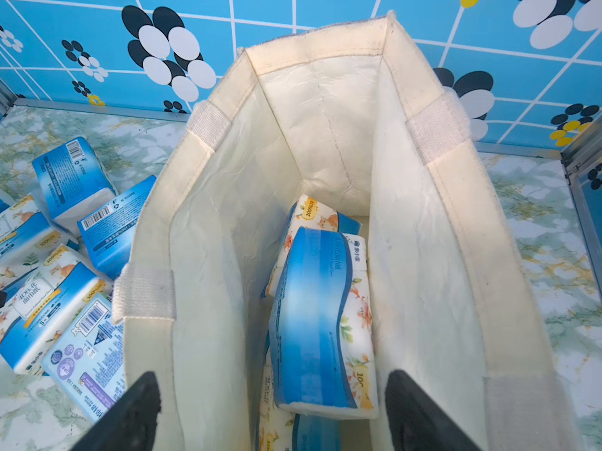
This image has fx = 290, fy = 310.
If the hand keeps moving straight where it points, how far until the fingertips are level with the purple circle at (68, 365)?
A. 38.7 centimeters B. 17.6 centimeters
B. 17.6 centimeters

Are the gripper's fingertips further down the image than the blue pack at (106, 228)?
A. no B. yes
B. yes

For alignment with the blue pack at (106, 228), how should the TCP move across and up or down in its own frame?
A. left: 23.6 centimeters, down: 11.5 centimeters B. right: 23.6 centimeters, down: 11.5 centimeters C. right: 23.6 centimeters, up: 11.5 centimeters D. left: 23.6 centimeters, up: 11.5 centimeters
A. left: 23.6 centimeters, down: 11.5 centimeters

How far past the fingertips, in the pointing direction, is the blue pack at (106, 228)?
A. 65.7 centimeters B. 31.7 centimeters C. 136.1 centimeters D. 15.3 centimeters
B. 31.7 centimeters

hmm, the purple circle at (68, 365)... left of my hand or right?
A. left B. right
A. left

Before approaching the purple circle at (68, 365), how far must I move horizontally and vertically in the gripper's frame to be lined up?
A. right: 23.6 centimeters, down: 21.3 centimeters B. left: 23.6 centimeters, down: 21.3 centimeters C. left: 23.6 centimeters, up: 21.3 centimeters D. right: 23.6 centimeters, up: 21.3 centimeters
B. left: 23.6 centimeters, down: 21.3 centimeters

